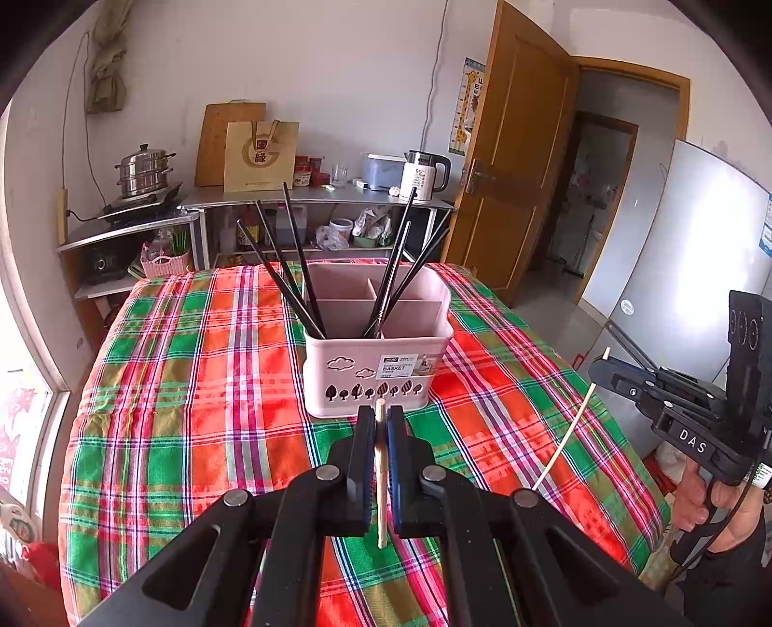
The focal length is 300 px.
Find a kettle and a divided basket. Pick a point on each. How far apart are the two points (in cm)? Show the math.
Kettle: pixel (425, 175), depth ≈ 113.7 cm
Divided basket: pixel (379, 371), depth ≈ 29.9 cm
Offset in the image plane ≈ 75.7 cm
Depth offset = 113.7 - 29.9 = 83.8 cm
Total distance = √(offset in the image plane² + depth offset²) = √(75.7² + 83.8²) = 112.9 cm
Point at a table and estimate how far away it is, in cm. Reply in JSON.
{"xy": [192, 410], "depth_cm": 28.0}
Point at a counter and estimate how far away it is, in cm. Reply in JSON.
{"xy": [314, 195], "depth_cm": 111.9}
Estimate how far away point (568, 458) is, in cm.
30.9
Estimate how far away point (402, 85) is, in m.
1.18
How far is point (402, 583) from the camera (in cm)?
18.9
